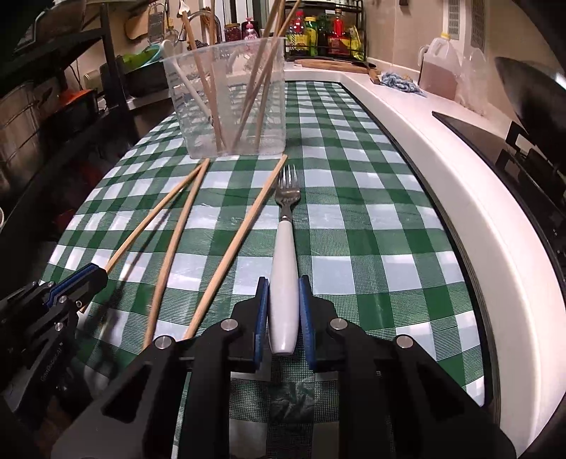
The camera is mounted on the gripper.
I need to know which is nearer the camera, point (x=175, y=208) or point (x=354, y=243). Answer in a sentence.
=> Point (x=354, y=243) sits closer.
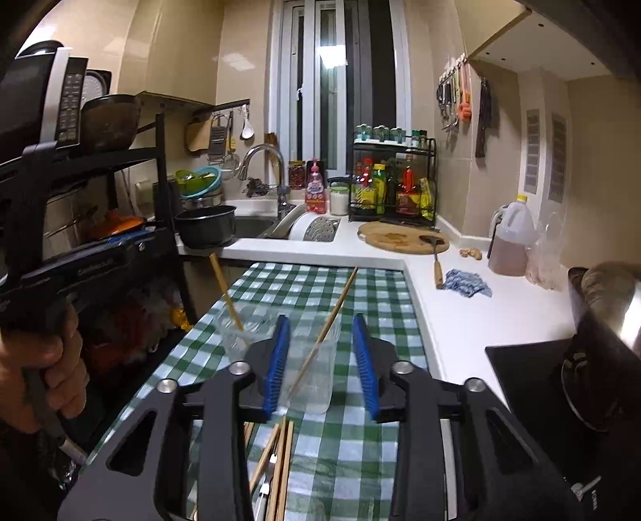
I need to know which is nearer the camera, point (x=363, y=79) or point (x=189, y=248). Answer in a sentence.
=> Point (x=189, y=248) sits closer.
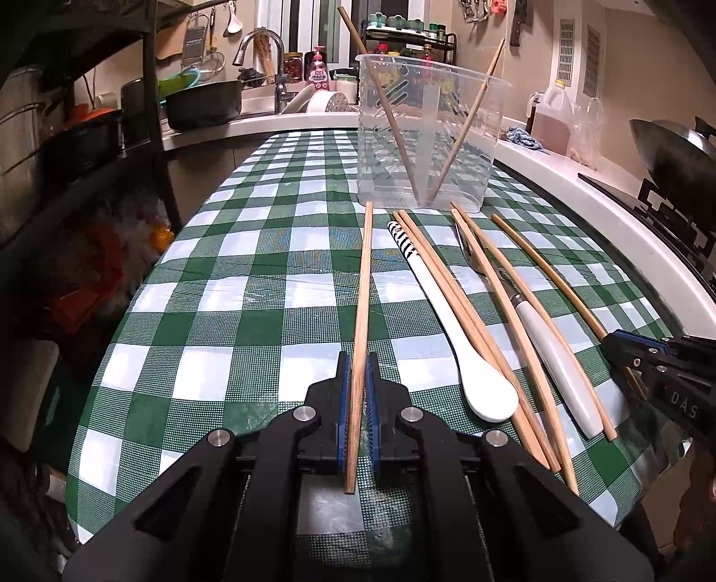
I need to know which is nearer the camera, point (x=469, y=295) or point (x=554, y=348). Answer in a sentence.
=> Point (x=554, y=348) sits closer.
